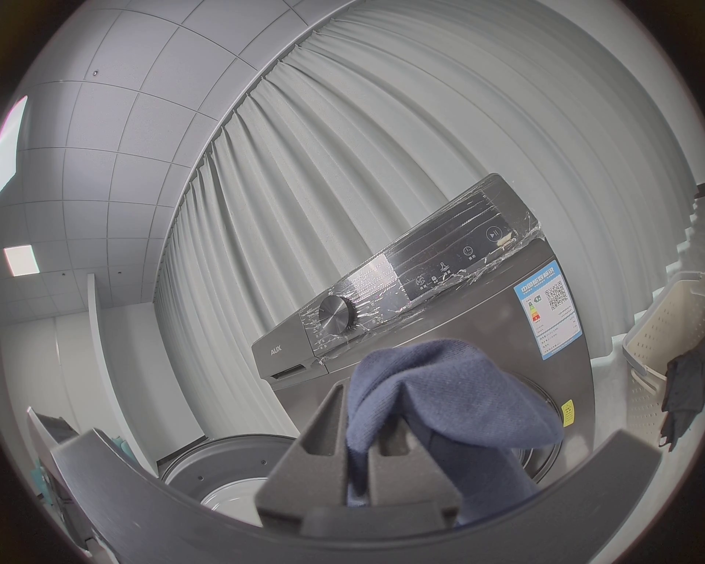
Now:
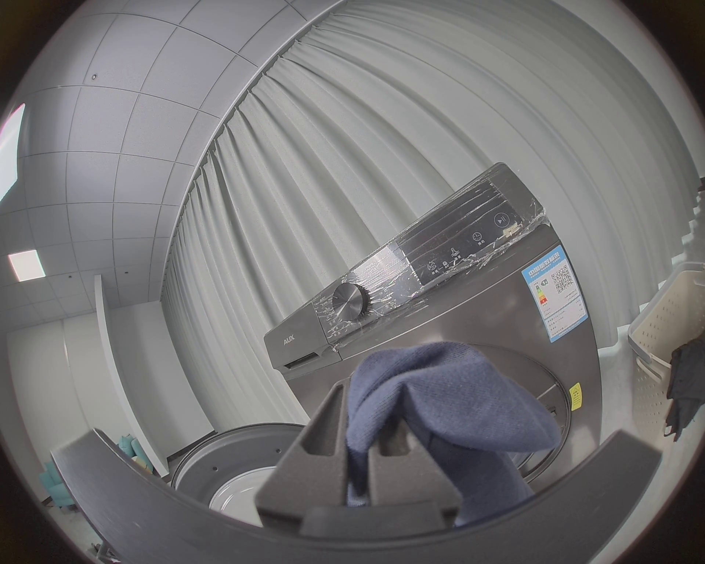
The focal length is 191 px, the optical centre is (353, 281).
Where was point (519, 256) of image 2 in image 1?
[512, 271]
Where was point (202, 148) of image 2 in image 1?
[199, 149]
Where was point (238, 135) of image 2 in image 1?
[235, 138]
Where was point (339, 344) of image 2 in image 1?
[325, 357]
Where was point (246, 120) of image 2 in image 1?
[244, 123]
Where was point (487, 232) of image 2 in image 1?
[478, 246]
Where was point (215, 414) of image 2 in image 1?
[206, 419]
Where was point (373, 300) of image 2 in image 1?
[360, 313]
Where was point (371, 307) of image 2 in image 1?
[358, 321]
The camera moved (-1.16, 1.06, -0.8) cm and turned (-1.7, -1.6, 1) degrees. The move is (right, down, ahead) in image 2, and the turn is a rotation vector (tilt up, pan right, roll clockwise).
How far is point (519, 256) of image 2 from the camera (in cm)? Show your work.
Match in image 1: (512, 271)
Lens distortion: too large to triangulate
Depth ≈ 18.6 cm
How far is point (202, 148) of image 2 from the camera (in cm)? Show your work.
Match in image 1: (199, 149)
Lens distortion: too large to triangulate
Depth ≈ 141.6 cm
